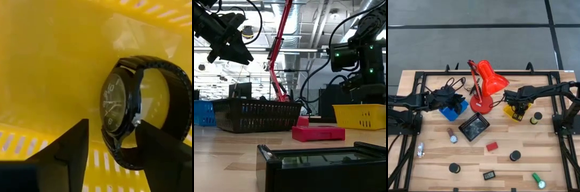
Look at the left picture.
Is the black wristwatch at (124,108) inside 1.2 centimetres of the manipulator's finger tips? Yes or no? No
